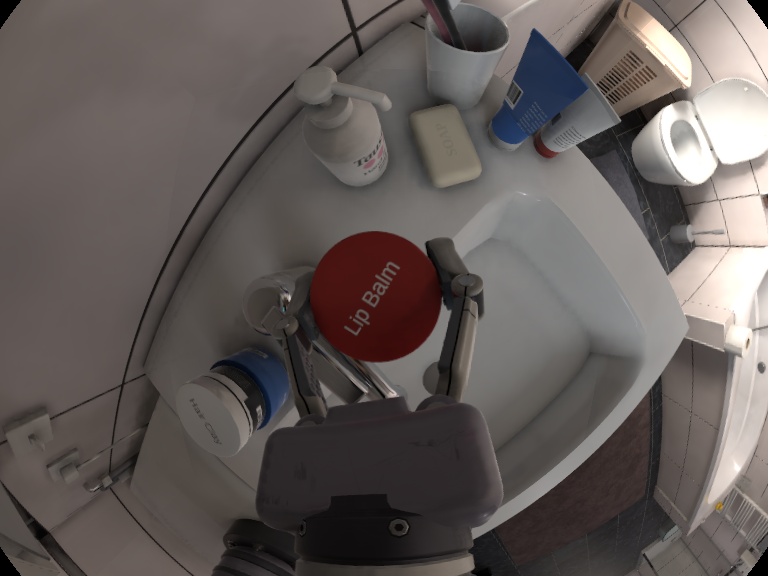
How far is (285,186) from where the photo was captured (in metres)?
0.274

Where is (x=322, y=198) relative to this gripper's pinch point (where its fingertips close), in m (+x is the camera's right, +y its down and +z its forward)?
(-0.059, -0.089, 0.142)

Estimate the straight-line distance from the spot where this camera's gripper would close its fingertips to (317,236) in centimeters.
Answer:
16.7

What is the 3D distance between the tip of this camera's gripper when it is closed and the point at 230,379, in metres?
0.181

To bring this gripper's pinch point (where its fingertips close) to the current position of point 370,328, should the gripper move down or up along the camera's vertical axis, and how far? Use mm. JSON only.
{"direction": "down", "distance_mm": 20}

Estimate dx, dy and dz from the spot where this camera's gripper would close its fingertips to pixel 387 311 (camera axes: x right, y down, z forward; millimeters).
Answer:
(6, 13, -15)

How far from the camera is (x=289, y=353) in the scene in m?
0.094

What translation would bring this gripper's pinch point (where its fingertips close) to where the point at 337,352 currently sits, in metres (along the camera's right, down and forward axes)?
(-0.033, 0.054, 0.086)

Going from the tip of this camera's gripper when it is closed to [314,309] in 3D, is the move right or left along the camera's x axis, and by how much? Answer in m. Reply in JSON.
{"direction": "left", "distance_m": 0.026}

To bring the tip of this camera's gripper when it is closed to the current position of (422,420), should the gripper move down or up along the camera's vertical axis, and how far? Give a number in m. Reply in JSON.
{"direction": "down", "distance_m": 0.030}

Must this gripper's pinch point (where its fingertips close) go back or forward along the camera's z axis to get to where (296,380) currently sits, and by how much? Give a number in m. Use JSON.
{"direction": "back", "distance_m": 0.046}

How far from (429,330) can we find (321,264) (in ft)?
0.173

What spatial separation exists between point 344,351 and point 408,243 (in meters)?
0.053

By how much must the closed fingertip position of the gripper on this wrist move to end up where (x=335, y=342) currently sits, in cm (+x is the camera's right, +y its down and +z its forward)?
(-1.7, 2.6, -1.1)

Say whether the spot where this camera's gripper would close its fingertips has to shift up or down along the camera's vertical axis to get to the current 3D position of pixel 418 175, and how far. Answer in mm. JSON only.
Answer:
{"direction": "up", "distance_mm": 108}

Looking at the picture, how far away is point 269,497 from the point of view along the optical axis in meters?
0.044

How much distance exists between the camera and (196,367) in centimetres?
31.2

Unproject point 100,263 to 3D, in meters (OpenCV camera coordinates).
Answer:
(-0.266, -0.023, 0.164)

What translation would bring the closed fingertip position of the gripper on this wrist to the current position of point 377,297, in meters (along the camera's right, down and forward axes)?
(0.002, 0.007, -0.016)

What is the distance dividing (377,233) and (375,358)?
0.053 m
